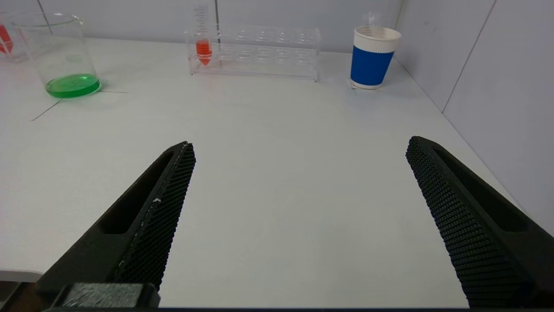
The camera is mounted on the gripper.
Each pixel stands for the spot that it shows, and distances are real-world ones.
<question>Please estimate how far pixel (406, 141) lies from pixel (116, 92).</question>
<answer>About 44.9 cm</answer>
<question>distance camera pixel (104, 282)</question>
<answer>About 6.4 cm</answer>
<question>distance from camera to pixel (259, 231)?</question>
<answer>About 25.7 cm</answer>
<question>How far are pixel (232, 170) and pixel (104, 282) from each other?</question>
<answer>About 25.5 cm</answer>
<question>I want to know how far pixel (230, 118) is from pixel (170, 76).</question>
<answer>About 18.9 cm</answer>
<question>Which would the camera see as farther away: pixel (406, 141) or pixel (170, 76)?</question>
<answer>Pixel (170, 76)</answer>
